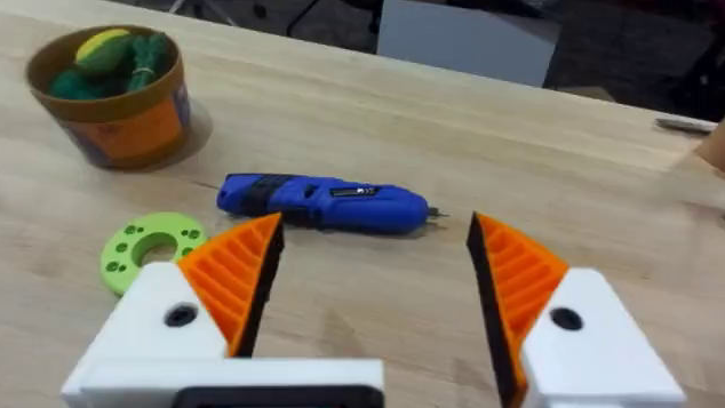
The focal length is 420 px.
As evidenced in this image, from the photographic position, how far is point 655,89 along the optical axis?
1801mm

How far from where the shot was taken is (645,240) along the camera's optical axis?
398 mm

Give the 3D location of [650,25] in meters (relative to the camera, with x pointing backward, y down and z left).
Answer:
(-2.029, -0.879, -1.414)

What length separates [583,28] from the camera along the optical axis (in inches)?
77.51

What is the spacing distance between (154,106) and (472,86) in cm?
34.9

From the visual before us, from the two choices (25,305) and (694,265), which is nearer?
(25,305)

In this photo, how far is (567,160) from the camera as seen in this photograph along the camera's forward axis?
1.474 ft

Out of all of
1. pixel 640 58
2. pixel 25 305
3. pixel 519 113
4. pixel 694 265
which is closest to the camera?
pixel 25 305

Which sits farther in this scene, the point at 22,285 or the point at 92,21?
the point at 92,21

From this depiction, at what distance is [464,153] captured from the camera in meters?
0.448

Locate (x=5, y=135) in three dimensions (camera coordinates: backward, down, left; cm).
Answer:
(-40.4, -6.6, 34.3)

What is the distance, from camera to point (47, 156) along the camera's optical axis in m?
0.398

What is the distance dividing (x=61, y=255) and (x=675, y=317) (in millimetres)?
524

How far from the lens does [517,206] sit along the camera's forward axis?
41.5cm

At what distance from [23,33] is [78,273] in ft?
1.107

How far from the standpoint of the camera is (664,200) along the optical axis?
0.427 m

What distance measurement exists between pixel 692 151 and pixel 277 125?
467mm

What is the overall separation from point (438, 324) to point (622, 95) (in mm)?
1859

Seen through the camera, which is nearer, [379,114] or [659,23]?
[379,114]

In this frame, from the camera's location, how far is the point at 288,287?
342 mm

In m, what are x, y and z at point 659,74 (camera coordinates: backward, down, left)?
(-1.852, -0.580, -1.330)

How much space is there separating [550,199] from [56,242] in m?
0.458

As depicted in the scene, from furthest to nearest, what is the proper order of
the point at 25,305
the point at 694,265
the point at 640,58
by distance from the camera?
the point at 640,58, the point at 694,265, the point at 25,305
